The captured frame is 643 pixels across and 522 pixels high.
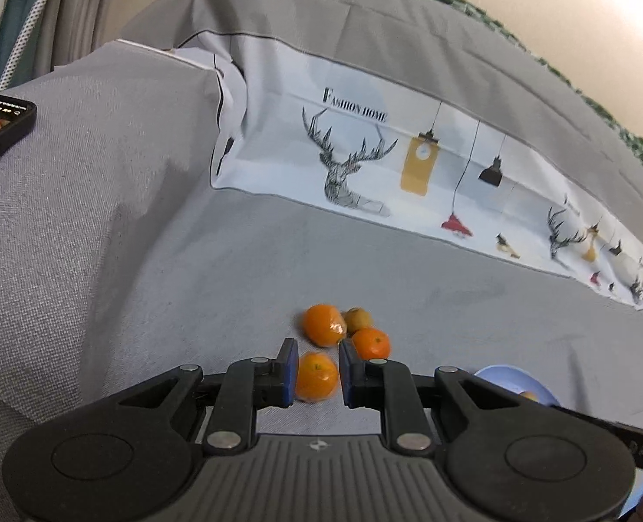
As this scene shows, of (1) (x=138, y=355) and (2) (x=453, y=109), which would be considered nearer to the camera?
(1) (x=138, y=355)

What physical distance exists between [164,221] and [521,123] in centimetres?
69.3

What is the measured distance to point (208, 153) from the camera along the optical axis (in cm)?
36.0

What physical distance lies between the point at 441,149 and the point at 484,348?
1.309 feet

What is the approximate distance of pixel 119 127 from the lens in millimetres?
169

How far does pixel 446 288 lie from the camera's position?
0.436 meters

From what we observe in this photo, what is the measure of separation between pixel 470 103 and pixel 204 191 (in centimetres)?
52.3

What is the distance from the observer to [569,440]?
0.047 m

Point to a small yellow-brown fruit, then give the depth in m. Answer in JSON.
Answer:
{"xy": [357, 319], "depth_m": 0.305}

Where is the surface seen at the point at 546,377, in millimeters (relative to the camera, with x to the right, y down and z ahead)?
(315, 161, 351)

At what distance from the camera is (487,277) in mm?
504

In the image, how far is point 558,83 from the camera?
53.4 cm

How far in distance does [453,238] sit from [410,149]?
0.620 ft

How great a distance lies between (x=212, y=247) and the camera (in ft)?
1.106

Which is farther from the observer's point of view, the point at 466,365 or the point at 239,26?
the point at 239,26

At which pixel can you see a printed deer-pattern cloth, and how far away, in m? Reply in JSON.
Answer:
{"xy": [417, 174], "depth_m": 0.604}

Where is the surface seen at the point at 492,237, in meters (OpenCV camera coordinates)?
(0.371, -0.054, 0.634)

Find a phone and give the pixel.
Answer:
[3,124]

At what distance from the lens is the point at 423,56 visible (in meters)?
0.501

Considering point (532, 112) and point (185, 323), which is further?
point (532, 112)
